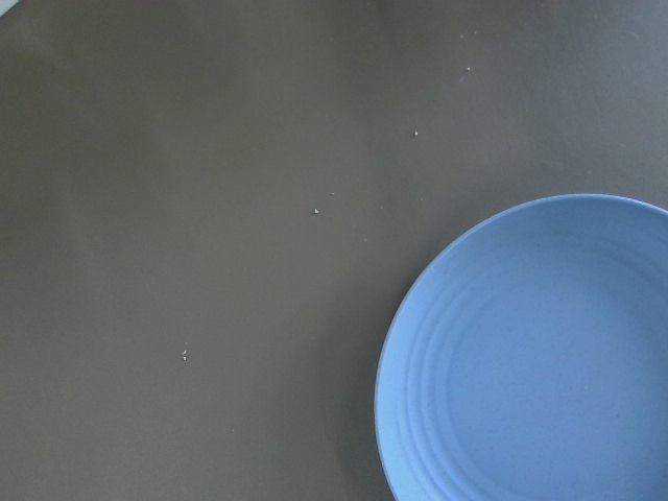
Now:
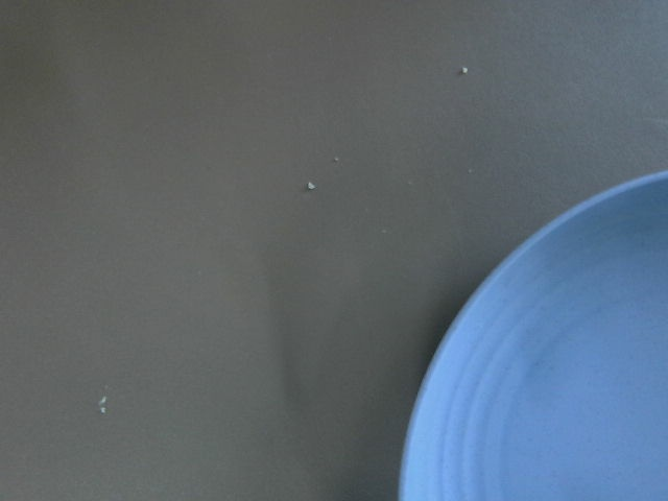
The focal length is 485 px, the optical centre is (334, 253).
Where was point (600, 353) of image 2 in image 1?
[513, 319]
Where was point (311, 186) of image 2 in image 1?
[316, 211]
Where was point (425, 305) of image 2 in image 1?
[394, 288]
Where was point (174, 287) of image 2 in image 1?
[230, 278]
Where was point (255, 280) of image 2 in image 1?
[282, 273]
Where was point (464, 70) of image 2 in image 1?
[416, 133]
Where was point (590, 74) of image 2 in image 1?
[501, 133]
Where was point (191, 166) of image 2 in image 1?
[240, 200]
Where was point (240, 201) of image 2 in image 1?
[272, 222]
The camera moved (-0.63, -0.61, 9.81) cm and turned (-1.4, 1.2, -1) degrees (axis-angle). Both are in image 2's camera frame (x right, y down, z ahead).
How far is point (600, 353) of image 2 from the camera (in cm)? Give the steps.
Same point in image 1: (513, 319)
Lens distortion: small
Corrected for the turn = (513, 319) rotated by (1.4, -1.2, 1) degrees = (500, 310)
Shift in x = 500 - 600 = -100 px
Pixels from centre = 500 - 334 = 166 px
Depth = (focal length * move right - pixels from centre * move ahead) / shift = (485 * (-0.63) - 166 * 9.81) / (-100) = (-305.55 - 1628.46) / (-100) = -1934.01 / (-100) = 19.3 cm
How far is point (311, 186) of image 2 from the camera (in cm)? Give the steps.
Same point in image 1: (316, 211)
Lens distortion: small
Corrected for the turn = (316, 211) rotated by (1.4, -1.2, 1) degrees = (307, 199)
Shift in y = 199 - 186 = 13 px
Pixels from centre = 199 - 253 = -54 px
Depth = (focal length * move down - pixels from centre * move ahead) / shift = (485 * (-0.61) - (-54) * 9.81) / 13 = (-295.85 - (-529.74)) / 13 = 233.89 / 13 = 18.0 cm
